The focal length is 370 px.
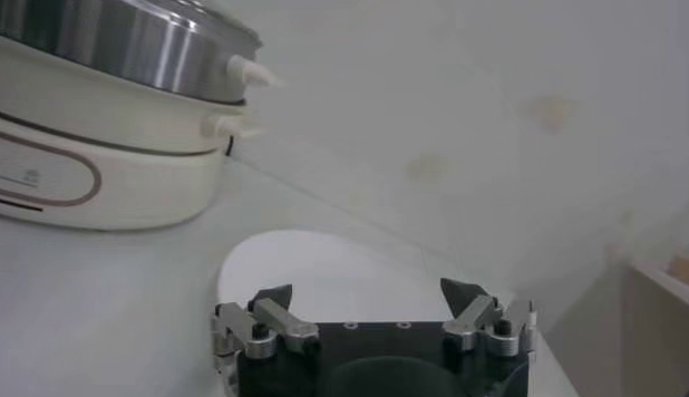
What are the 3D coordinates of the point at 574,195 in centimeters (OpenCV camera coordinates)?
(41.5, -0.5, 65.0)

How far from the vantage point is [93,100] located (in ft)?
0.97

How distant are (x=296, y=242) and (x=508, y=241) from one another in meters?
0.44

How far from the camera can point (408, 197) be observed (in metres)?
0.70

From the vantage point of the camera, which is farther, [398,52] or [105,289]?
[398,52]

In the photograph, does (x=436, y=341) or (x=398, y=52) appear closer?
(x=436, y=341)

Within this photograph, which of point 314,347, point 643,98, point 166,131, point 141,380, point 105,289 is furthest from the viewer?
point 643,98

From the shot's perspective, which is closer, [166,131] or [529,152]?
[166,131]

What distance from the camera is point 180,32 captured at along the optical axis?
31.0 centimetres

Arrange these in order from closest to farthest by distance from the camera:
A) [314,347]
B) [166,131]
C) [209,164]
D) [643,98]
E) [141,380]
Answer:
[314,347]
[141,380]
[166,131]
[209,164]
[643,98]

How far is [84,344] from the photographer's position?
0.24 metres

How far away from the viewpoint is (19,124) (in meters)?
0.29

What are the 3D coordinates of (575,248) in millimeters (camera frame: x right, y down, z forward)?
(431, 92, 670)

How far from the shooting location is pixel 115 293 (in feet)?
0.96

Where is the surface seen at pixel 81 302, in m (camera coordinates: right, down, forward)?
(-0.195, 0.077, 0.273)

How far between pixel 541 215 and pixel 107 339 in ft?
2.21

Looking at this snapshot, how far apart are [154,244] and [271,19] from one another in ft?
1.62

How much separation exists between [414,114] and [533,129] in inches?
8.26

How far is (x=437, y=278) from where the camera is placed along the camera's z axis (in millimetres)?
593

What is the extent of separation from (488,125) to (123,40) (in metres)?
0.56

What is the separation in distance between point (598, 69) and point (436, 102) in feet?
0.87

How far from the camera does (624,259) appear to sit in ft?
2.16

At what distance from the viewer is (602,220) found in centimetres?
65.0
